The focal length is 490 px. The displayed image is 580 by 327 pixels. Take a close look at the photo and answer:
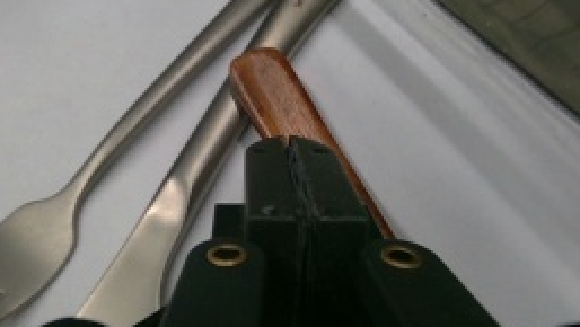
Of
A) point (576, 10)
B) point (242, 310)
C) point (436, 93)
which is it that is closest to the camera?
point (242, 310)

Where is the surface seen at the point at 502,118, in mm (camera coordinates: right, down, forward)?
(56, -12, 136)

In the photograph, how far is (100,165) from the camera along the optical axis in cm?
13.0

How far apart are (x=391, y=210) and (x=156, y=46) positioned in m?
0.09

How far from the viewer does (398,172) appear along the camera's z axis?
129mm

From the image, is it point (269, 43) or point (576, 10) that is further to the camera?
point (269, 43)

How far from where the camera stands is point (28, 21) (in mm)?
160

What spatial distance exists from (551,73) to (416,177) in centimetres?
4.4

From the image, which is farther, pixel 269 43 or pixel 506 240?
pixel 269 43

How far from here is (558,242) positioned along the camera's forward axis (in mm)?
120

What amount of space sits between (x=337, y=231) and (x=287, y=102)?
1.82 inches

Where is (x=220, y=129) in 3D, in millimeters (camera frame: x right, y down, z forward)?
(-19, -9, 130)

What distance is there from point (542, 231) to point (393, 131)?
0.04 m

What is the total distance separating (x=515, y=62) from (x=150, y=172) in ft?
0.34

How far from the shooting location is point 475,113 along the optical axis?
5.39 inches

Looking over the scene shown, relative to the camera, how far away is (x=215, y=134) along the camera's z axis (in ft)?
0.42

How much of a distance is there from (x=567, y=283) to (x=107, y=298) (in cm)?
10.3

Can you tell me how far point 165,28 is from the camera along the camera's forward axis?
156 millimetres

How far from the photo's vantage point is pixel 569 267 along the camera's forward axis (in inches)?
4.60

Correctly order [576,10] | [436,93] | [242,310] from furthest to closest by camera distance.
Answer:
1. [436,93]
2. [576,10]
3. [242,310]

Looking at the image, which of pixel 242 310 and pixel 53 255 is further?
pixel 53 255

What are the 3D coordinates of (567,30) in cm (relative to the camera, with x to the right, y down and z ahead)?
(6.5, -3.2, 12.1)

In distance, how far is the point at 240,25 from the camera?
15.1cm
